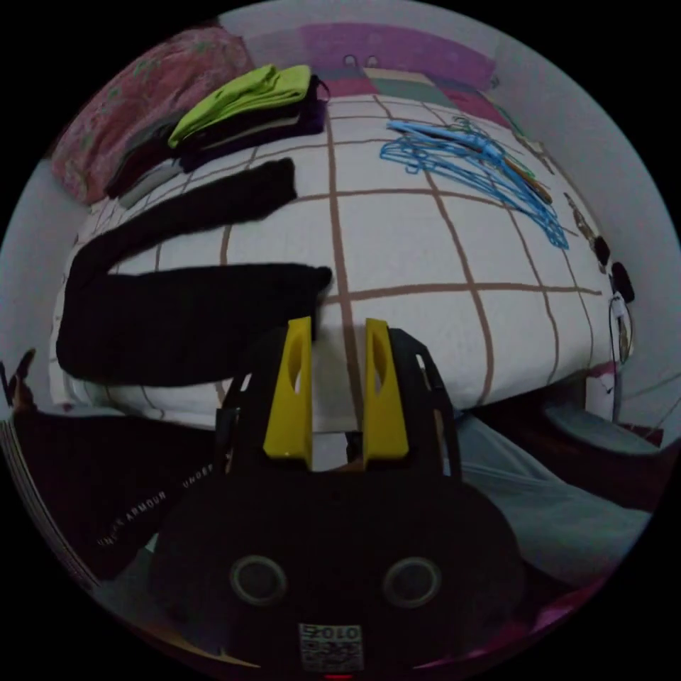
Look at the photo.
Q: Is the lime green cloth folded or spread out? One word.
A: Folded
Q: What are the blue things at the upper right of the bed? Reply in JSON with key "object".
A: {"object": "clothes hangers"}
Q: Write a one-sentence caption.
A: A gripper with yellow jaws faces a bed with clothes and hangers laid out on a checked sheet.
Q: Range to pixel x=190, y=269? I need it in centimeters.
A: About 26.8 centimeters.
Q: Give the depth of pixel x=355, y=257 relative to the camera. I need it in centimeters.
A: About 26.3 centimeters.
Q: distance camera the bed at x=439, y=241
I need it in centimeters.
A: About 26.5 centimeters.
